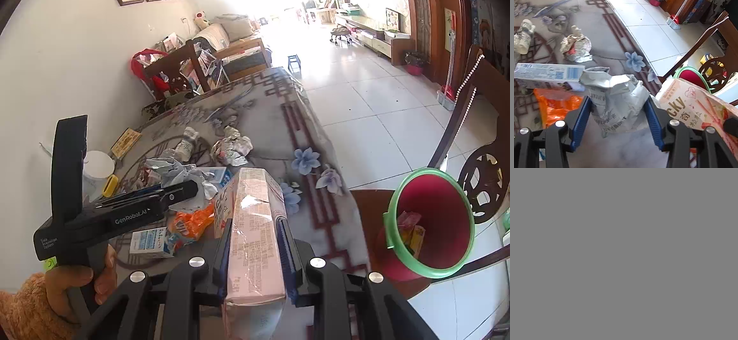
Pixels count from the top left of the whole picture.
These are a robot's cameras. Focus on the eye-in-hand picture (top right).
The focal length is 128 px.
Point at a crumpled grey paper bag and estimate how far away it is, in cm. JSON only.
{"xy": [617, 96], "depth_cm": 9.6}
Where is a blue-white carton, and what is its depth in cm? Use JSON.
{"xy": [548, 75], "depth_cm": 21.0}
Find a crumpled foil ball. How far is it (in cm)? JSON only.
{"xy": [576, 48], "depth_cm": 25.2}
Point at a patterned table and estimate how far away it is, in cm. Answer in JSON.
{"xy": [585, 6], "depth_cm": 42.8}
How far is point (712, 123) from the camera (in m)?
0.10
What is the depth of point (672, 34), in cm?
184.6
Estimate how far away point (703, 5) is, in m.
1.91
